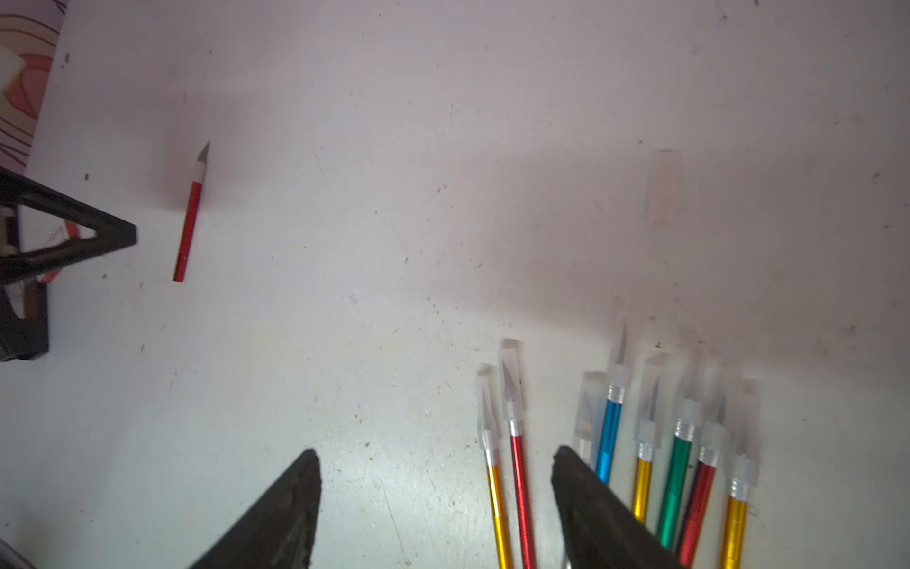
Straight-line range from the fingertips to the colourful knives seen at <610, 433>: 14 cm.
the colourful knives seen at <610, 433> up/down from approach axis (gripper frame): Down: 7 cm.
